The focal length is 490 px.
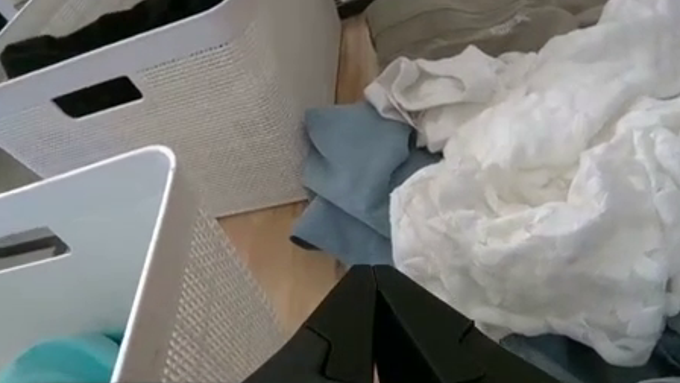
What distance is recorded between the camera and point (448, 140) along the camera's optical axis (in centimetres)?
35.7

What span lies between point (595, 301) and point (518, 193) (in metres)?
0.071

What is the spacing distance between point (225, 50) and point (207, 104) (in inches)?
2.14

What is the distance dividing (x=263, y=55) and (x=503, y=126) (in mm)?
188

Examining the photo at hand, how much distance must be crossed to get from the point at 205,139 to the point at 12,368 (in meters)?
0.223

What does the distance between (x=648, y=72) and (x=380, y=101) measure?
0.195m

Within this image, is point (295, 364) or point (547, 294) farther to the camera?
point (547, 294)

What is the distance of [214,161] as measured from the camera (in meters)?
0.446

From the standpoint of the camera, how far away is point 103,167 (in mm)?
246

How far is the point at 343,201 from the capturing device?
1.230 ft

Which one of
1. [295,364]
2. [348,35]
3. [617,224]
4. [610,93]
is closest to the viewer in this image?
[295,364]

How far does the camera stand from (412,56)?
0.511 meters

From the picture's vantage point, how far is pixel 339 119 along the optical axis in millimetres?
427

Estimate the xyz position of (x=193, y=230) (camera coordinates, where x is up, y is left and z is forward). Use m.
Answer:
(-0.018, 0.068, 0.226)

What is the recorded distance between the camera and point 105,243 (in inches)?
11.17

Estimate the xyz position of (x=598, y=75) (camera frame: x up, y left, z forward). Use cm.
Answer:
(8.2, -18.3, 35.0)

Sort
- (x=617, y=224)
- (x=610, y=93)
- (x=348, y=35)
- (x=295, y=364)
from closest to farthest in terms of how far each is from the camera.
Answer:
(x=295, y=364) → (x=617, y=224) → (x=610, y=93) → (x=348, y=35)

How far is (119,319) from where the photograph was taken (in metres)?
0.336

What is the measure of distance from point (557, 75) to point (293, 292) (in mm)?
268

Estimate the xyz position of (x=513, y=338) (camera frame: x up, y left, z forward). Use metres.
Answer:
(-0.085, -0.101, 0.284)

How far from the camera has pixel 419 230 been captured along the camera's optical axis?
0.296 metres

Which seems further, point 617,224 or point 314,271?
point 314,271

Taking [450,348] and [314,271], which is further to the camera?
[314,271]
